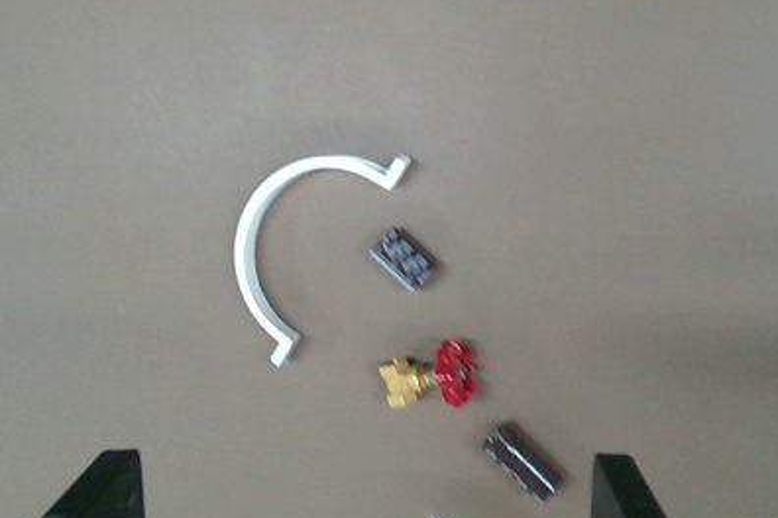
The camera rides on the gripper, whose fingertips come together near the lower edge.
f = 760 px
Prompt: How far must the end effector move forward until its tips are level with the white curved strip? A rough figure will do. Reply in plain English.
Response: Around 17 inches forward.

